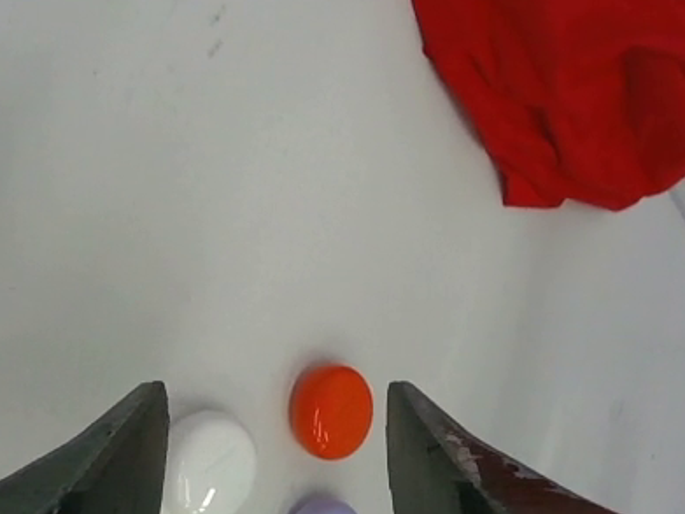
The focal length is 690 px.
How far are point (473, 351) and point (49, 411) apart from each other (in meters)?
0.29

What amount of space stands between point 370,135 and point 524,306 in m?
0.19

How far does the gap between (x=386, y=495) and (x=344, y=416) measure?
81 millimetres

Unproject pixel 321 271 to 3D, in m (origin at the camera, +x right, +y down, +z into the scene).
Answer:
(-0.012, 0.008, 0.361)

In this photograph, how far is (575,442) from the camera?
558mm

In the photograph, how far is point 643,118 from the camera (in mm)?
468

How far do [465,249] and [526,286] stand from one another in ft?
0.26

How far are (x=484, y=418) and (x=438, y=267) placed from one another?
113 millimetres

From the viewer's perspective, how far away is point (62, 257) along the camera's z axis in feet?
0.85

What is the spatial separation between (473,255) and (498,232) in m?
0.03

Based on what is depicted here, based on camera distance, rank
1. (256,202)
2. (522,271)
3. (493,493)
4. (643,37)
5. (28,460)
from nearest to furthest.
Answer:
(493,493)
(28,460)
(256,202)
(643,37)
(522,271)

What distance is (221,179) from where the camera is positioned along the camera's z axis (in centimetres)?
31.7

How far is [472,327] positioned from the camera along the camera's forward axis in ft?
1.50

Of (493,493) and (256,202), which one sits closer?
(493,493)

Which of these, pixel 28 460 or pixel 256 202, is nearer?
pixel 28 460

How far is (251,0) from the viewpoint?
335mm

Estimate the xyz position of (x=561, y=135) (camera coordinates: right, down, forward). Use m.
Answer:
(0.140, -0.077, 0.458)

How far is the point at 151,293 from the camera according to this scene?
287 mm

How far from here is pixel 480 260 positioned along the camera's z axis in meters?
0.47

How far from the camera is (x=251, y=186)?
12.98 inches

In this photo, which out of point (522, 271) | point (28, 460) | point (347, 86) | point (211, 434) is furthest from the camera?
point (522, 271)

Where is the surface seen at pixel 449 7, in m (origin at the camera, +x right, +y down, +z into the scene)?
(0.062, -0.145, 0.419)

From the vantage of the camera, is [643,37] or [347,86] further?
[643,37]
